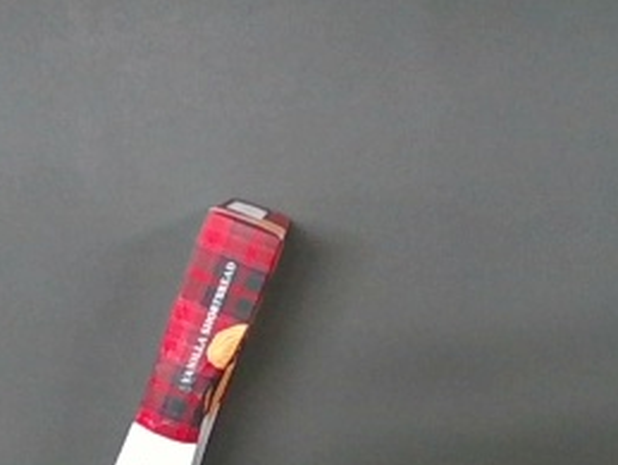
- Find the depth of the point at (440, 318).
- The camera is 22.2 inches from the point at (440, 318).
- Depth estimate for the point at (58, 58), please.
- About 21.7 inches.
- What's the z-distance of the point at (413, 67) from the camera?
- 21.8 inches, roughly.
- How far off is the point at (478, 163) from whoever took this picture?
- Approximately 21.9 inches.
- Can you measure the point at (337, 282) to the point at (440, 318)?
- I'd say 2.6 inches.
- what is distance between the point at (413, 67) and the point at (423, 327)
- Looks like 6.1 inches.
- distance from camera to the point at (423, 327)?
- I'd say 22.3 inches.
